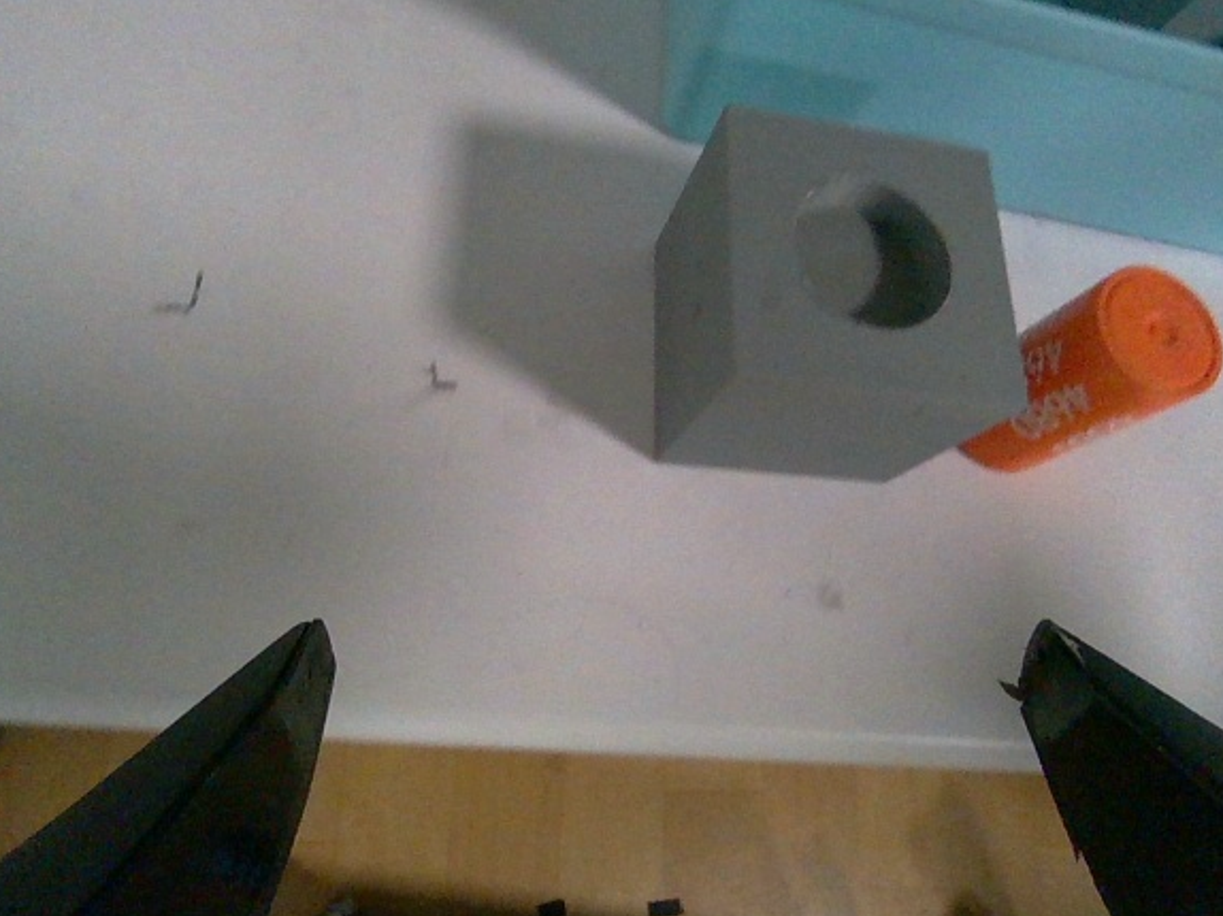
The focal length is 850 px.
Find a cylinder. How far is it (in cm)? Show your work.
Position in the image: (1096, 367)
Edges: (1057, 313), (1108, 430)
Span in pixels = √((1108 − 1057)² + (430 − 313)²) = 128 px
True span ≈ 4.2 cm
Distance = focal length × true span / span in pixels = 850 × 4.2 / 128 = 27.9 cm
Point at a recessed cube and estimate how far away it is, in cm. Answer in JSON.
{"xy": [829, 303], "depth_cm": 25.5}
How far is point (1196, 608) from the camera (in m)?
0.33
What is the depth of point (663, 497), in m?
0.29
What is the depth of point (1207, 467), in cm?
34.6
